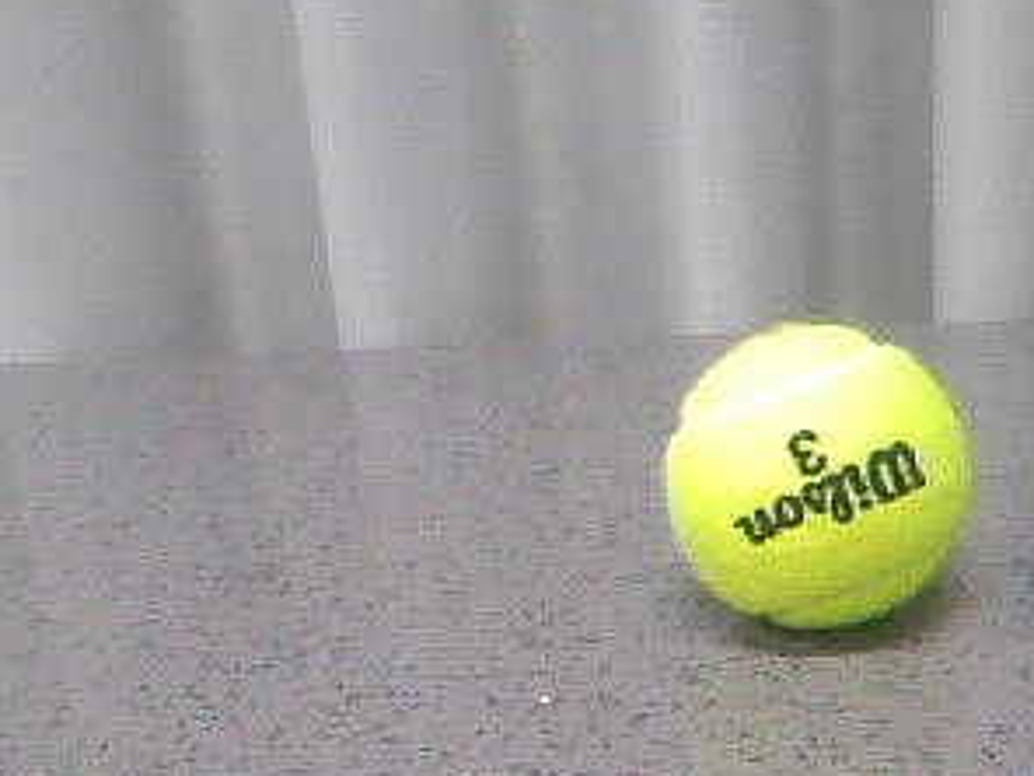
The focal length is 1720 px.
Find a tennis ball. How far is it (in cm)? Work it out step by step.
Location: (819, 452)
Edges: (770, 620), (865, 335)
Span in pixels = sqrt((865 - 770)^2 + (620 - 335)^2) = 300 px
Physical span ≈ 6.5 cm
Depth = focal length * physical span / span in pixels = 1720 * 6.5 / 300 = 37.3 cm
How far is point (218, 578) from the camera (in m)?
0.45
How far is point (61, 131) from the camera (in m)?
0.63
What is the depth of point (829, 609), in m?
0.37
